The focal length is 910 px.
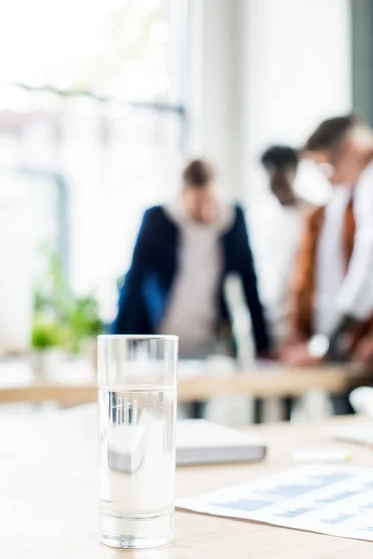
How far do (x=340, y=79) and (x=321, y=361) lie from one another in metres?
2.08

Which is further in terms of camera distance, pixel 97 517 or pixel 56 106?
pixel 56 106

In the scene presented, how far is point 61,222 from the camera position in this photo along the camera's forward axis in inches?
198

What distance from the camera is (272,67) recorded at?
194 inches

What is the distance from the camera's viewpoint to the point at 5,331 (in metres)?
3.03

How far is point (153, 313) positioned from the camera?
3.22m

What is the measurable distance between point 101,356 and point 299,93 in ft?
13.9

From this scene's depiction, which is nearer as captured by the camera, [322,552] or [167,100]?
[322,552]

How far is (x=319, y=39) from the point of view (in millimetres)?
4791

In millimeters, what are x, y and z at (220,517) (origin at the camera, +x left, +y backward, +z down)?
(-31, -847, 222)

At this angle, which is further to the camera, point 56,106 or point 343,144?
point 56,106

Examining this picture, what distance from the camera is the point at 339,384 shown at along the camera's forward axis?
3013mm

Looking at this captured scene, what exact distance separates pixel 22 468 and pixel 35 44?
3.81 meters

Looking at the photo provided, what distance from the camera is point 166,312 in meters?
3.19

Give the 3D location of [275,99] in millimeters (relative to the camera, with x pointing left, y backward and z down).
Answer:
(-481, -4899, -976)

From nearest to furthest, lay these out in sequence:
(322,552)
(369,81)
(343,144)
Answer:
(322,552) < (343,144) < (369,81)

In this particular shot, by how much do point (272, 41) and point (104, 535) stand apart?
4.49 metres

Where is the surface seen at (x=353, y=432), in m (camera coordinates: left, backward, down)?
(-0.26, -1.39, 0.24)

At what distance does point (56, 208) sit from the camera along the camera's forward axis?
5.03m

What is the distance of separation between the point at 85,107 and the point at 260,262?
5.10ft

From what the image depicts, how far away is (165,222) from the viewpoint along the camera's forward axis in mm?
3149

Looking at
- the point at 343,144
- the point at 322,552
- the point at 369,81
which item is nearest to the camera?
the point at 322,552

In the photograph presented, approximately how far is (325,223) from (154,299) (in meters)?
0.66
